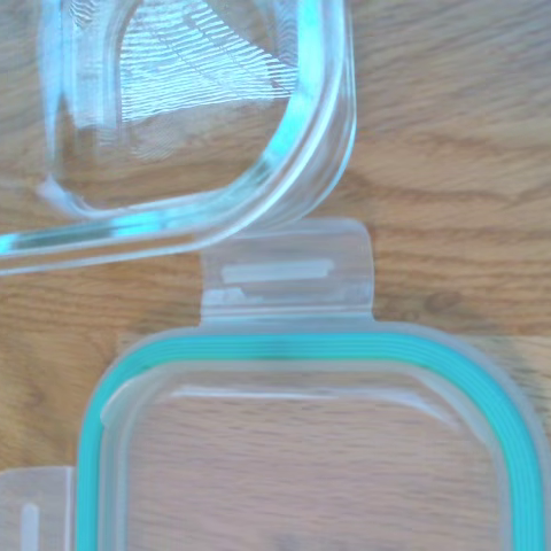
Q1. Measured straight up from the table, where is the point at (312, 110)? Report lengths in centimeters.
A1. 4.7 centimetres

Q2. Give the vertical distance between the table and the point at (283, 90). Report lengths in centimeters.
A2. 0.0 centimetres

